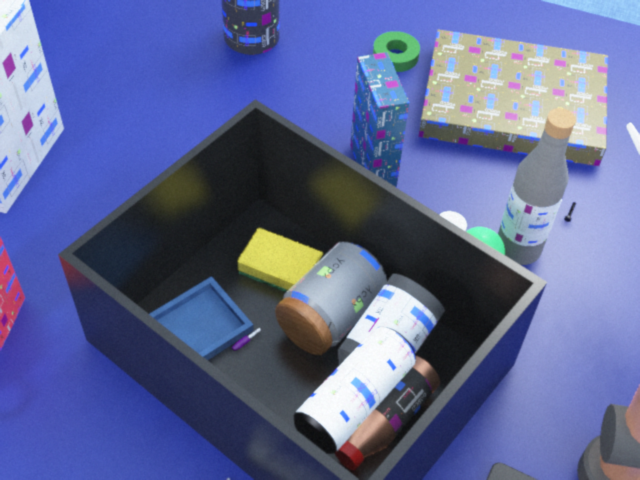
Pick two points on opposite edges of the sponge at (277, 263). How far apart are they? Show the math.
True size: about 6.3 cm
Edge pixels: (269, 285), (288, 239)
Size in pixels = sqrt((288 - 269)^2 + (285 - 239)^2) = 50 px
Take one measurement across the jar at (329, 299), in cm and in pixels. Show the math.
True size: about 13.5 cm
Edge pixels: (290, 338), (373, 256)
Size in pixels = sqrt((373 - 290)^2 + (338 - 256)^2) = 117 px
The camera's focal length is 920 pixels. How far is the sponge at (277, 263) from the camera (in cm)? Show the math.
Distance from the camera = focal length * true size / size in pixels = 920 * 6.3 / 50 = 115.9 cm
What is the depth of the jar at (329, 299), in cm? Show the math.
Distance from the camera = focal length * true size / size in pixels = 920 * 13.5 / 117 = 106.2 cm
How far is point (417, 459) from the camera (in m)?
0.893
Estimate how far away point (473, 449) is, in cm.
100.9
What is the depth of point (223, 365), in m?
1.060
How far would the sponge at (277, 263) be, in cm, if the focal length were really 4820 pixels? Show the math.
Distance from the camera = focal length * true size / size in pixels = 4820 * 6.3 / 50 = 607.3 cm
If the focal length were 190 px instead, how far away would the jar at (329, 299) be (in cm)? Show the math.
Distance from the camera = focal length * true size / size in pixels = 190 * 13.5 / 117 = 21.9 cm
